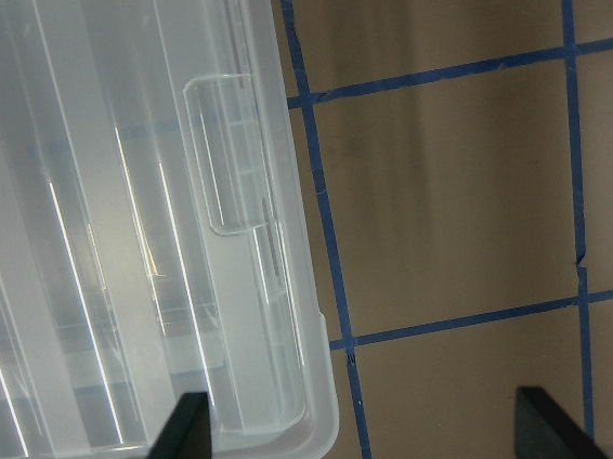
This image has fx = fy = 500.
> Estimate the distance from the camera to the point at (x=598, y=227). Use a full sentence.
The point at (x=598, y=227) is at a depth of 477 millimeters.
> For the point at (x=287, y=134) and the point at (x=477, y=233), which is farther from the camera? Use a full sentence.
Seen from the camera, of the point at (x=287, y=134) and the point at (x=477, y=233) the further one is the point at (x=477, y=233).
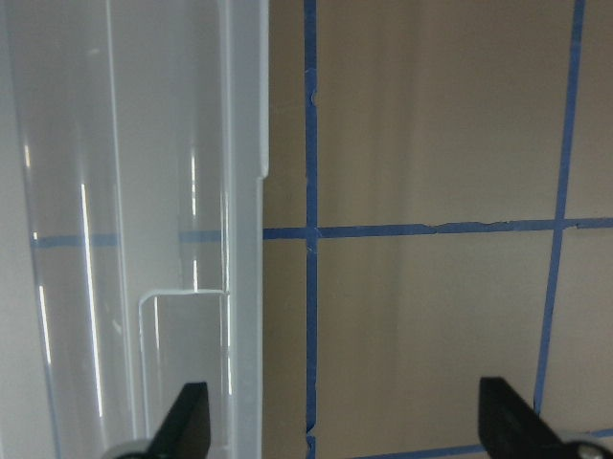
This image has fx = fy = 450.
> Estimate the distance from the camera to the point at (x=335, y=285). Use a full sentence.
The point at (x=335, y=285) is at a depth of 407 millimeters.
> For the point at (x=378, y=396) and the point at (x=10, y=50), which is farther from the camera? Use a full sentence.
Seen from the camera, of the point at (x=378, y=396) and the point at (x=10, y=50) the further one is the point at (x=378, y=396).
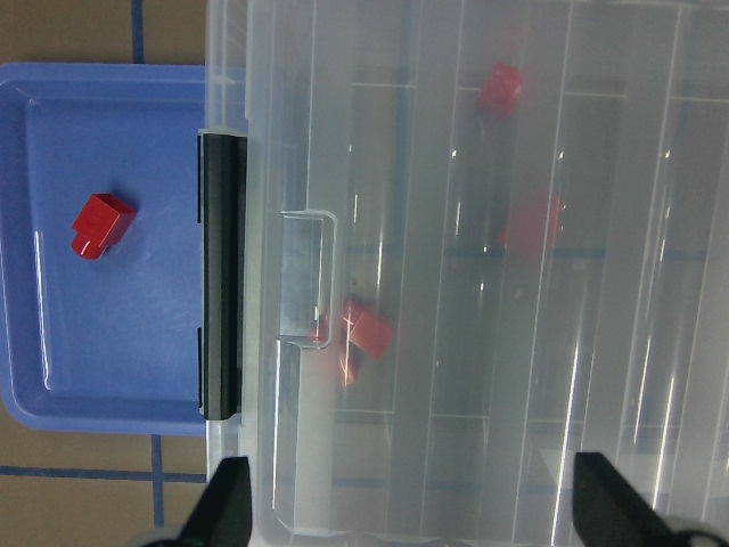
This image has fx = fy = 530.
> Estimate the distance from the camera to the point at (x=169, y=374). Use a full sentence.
The point at (x=169, y=374) is at a depth of 508 millimeters.
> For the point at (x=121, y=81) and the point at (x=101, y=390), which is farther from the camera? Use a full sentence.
Seen from the camera, of the point at (x=121, y=81) and the point at (x=101, y=390) the further one is the point at (x=101, y=390).
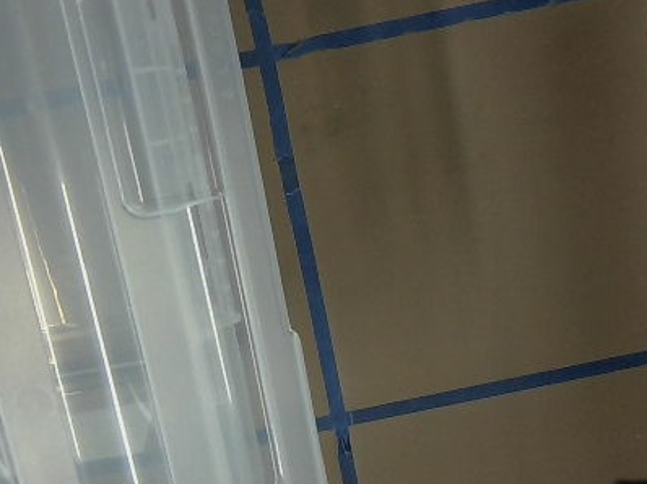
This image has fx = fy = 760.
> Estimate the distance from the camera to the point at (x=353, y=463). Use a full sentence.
The point at (x=353, y=463) is at a depth of 509 millimeters.
